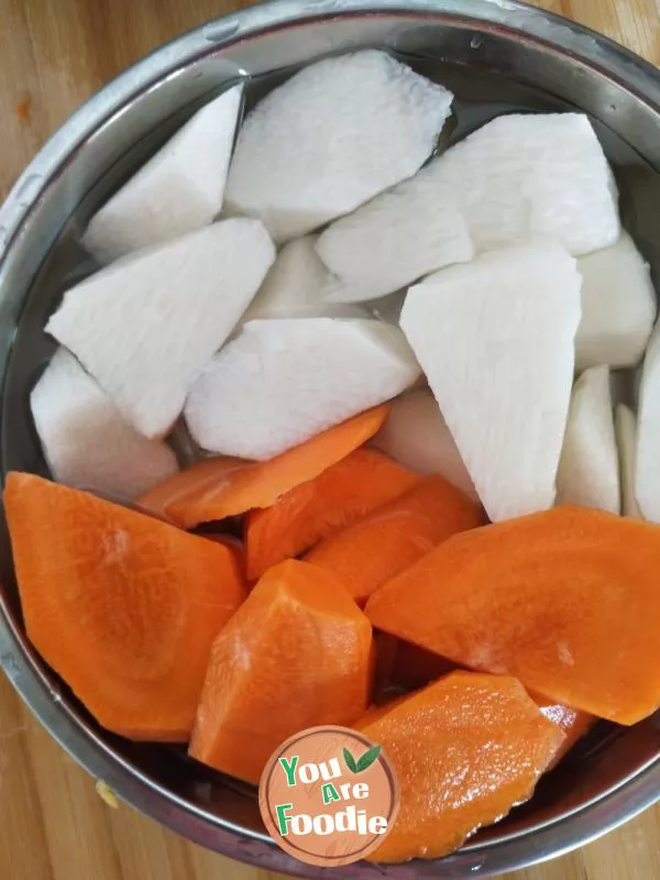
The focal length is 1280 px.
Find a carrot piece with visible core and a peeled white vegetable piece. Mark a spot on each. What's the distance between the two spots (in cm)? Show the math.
Carrot piece with visible core: pixel (256, 476), depth: about 27.0 cm
Peeled white vegetable piece: pixel (502, 365), depth: about 26.1 cm
Difference across the image: about 5.6 cm
Depth difference = 27.0 - 26.1 = 0.9 cm
Total distance = sqrt(difference across the image^2 + depth difference^2) = sqrt(5.6^2 + 0.9^2) = 5.7 cm
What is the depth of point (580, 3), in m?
0.282
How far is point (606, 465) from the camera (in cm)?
26.6
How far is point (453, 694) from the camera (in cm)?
24.3
